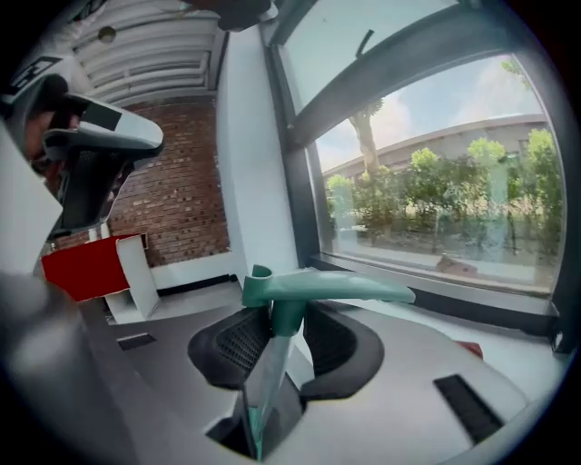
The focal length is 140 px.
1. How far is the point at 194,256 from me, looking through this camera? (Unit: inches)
53.6 in.
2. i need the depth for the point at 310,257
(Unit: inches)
26.2 in.
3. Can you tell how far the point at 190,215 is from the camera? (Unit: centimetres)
133.1 cm.
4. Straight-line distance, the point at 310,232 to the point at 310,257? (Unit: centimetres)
12.2 cm.
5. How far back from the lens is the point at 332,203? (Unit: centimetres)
61.3 cm.
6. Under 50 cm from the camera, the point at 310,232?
No.
